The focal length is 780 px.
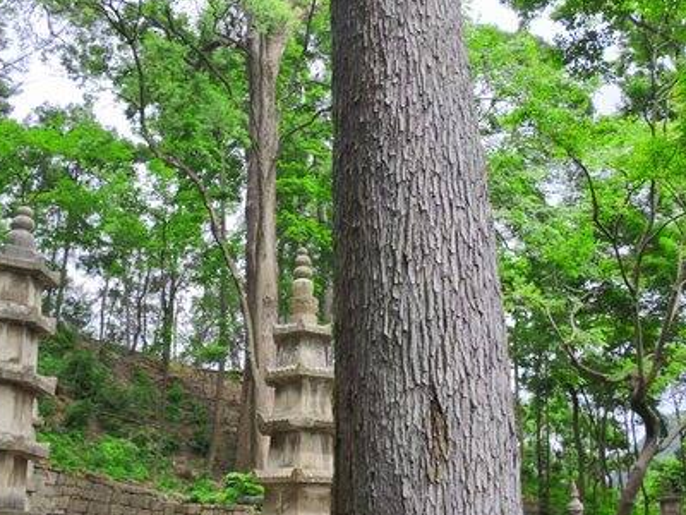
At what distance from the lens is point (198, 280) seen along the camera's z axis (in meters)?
27.4

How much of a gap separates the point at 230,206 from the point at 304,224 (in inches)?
136

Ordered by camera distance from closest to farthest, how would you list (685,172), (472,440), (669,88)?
(472,440), (685,172), (669,88)

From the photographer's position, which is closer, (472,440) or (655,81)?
(472,440)

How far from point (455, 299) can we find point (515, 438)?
0.56 metres

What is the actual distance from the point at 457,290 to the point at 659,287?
17.2m

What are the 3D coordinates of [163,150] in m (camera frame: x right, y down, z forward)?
(-3.96, -2.36, 17.04)

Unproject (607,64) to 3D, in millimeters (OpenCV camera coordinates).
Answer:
(2570, -1878, 7864)

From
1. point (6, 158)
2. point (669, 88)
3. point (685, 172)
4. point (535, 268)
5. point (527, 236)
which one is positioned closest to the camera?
point (685, 172)

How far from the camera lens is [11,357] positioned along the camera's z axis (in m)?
7.43

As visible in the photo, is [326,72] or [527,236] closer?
[527,236]

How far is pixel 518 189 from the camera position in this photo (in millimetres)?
13419

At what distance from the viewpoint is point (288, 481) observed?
810cm

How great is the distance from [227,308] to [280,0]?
654 inches

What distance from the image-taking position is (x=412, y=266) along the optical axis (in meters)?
2.94

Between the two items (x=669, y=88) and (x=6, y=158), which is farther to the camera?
(x=6, y=158)

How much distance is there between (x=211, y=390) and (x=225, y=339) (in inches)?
136

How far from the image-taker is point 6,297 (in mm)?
7603

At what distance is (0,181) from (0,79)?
5.50 metres

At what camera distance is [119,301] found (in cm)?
3264

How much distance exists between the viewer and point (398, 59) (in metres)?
3.26

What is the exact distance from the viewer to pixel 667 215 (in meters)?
12.3

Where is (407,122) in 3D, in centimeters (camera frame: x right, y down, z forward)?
(25, -54, 316)
